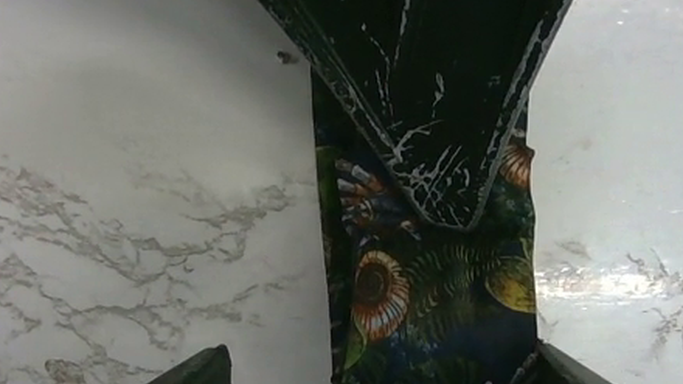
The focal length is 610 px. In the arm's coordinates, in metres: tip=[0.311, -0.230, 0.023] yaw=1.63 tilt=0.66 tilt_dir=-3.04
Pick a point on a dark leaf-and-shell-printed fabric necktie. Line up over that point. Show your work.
Dark leaf-and-shell-printed fabric necktie: at (430, 303)
Where the gripper would land: (376, 360)
Error right in the image ≈ 0.012 m
Error up in the image ≈ 0.018 m
Image right, in the arm's axes = (cos(yaw), sin(yaw)) = (cos(1.63), sin(1.63)) = (-0.059, 0.998)
Image up, in the arm's axes = (-sin(yaw), cos(yaw)) = (-0.998, -0.059)
Move = error right * image right + error up * image up = 0.012 * (-0.059, 0.998) + 0.018 * (-0.998, -0.059) = (-0.019, 0.011) m
New position = tip + move = (0.311, -0.230) + (-0.019, 0.011) = (0.292, -0.219) m
Distance to move = sqrt((-0.019)^2 + 0.011^2) = 0.022 m
Lined up before the move (within 0.02 m)? 0.022 >= 0.02, so no
